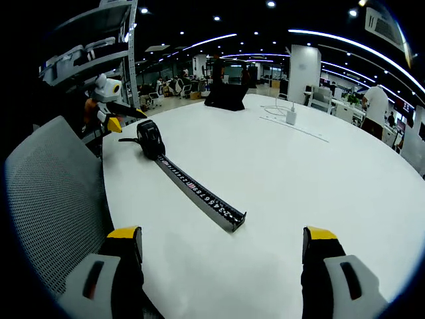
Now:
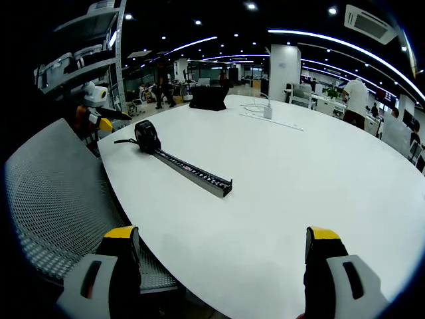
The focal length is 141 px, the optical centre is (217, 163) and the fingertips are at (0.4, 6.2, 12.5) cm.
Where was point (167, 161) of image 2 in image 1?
[169, 172]
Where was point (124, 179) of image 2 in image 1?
[120, 186]
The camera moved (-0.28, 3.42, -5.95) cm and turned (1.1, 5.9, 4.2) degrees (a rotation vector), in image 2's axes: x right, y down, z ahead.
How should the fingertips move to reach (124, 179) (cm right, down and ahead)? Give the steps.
Same point in image 1: (120, 186)
Lens distortion: too large to triangulate
Depth by eye ~ 27.1 cm
Right of the camera ~ -21.4 cm
Down from the camera ~ 3.7 cm
Offset = (right, down, depth) - fingertips = (-21.4, 3.7, 27.1) - (0.4, 6.2, 12.5) = (-21.8, -2.5, 14.6) cm
Would closing now pinch that exact spot? no
